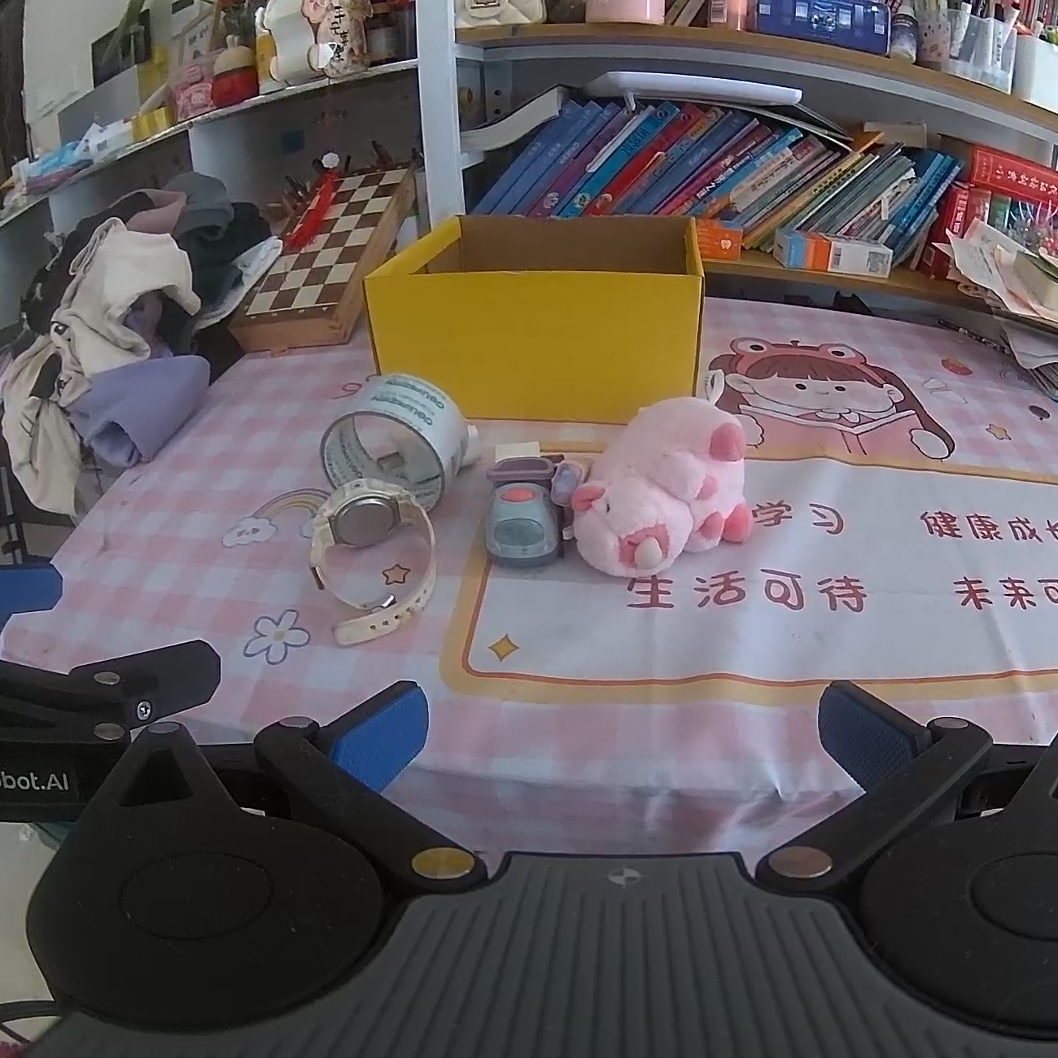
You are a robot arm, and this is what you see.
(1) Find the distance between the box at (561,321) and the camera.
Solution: 387 millimetres
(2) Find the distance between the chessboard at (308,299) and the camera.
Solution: 538 millimetres
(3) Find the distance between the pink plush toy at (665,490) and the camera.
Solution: 302 millimetres
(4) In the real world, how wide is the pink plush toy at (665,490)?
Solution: 91 millimetres
